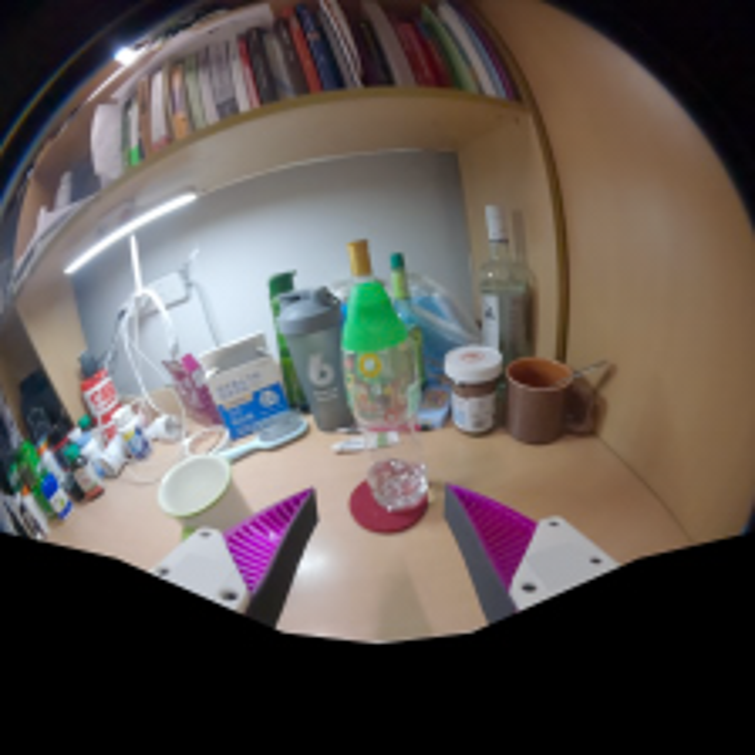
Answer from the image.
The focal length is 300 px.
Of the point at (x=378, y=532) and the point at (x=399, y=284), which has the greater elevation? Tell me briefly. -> Of the point at (x=378, y=532) and the point at (x=399, y=284), the point at (x=399, y=284) is higher.
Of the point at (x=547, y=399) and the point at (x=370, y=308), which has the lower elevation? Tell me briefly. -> Of the point at (x=547, y=399) and the point at (x=370, y=308), the point at (x=547, y=399) is lower.
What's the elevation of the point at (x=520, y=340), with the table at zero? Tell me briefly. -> Measured up from the table, the point at (x=520, y=340) is at 101 mm.
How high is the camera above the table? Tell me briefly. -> The lens's height over the table is 272 mm.
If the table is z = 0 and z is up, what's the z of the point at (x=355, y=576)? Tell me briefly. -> The point at (x=355, y=576) is 0 mm above the table.
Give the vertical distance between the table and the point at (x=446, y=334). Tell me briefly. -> Relative to the table, the height of the point at (x=446, y=334) is 108 mm.
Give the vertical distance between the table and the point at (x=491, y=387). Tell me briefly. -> Relative to the table, the height of the point at (x=491, y=387) is 77 mm.
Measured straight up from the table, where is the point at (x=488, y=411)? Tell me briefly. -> Relative to the table, the height of the point at (x=488, y=411) is 41 mm.
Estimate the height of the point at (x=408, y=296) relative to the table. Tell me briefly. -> The point at (x=408, y=296) is 181 mm above the table.
